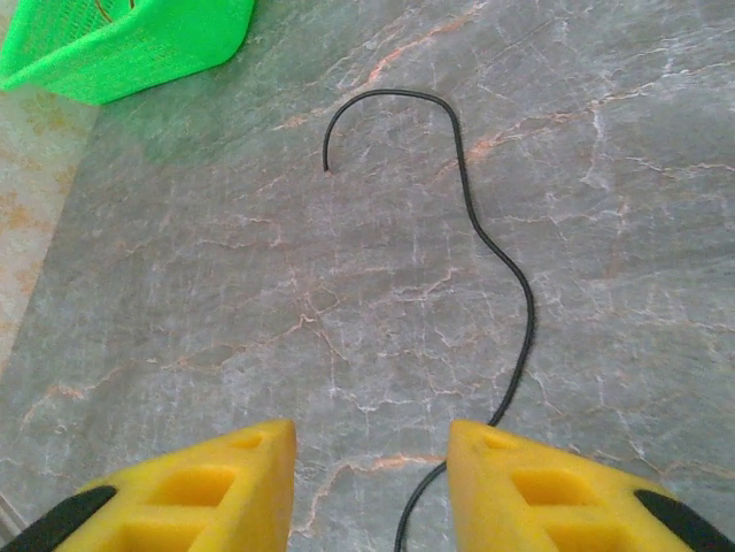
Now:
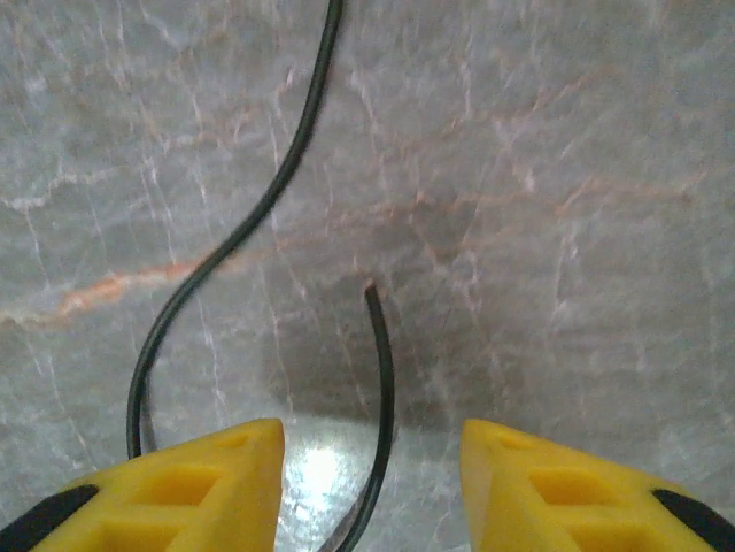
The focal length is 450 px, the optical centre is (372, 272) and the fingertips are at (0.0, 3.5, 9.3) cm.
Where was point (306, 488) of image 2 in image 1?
out of view
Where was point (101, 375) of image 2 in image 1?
[385, 508]
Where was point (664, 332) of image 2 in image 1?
out of view
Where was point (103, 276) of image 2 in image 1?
[396, 454]
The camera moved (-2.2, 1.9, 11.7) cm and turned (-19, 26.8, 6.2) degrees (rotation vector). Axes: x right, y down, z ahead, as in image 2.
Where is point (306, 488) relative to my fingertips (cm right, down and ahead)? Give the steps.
Same point in image 1: out of view, so can't triangulate
Depth by eye: about 11.9 cm
Right of the camera = (x - centre x) * depth / focal length = (306 - 372) * 11.9 / 450 = -1.7 cm
Down from the camera = (y - centre y) * depth / focal length = (488 - 272) * 11.9 / 450 = 5.7 cm
Offset = (right, down, depth) - fingertips = (-1.7, 5.7, 11.9) - (0.0, 3.5, 9.3) = (-1.7, 2.2, 2.6) cm
Would the fingertips close on that exact spot? no
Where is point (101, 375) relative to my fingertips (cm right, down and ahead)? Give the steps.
Same point in image 1: (385, 508)
Lens distortion: small
With the camera's turn undone = (385, 508) rotated by (19, -26.8, -6.2) degrees = (189, 359)
Parallax in x = 189 - 101 = 88 px
Pixels from centre = 189 - 372 = -183 px
Depth = (focal length * move right - pixels from centre * move ahead) / parallax = (450 * (-2.2) - (-183) * 11.7) / 88 = (-990 - (-2141.1)) / 88 = 1151.1 / 88 = 13.1 cm
Right of the camera = (x - centre x) * depth / focal length = (101 - 372) * 13.1 / 450 = -7.9 cm
Down from the camera = (y - centre y) * depth / focal length = (375 - 272) * 13.1 / 450 = 3.0 cm
Offset = (right, down, depth) - fingertips = (-7.9, 3.0, 13.1) - (0.0, 3.5, 9.3) = (-7.9, -0.5, 3.8) cm
Would the fingertips close on that exact spot? no
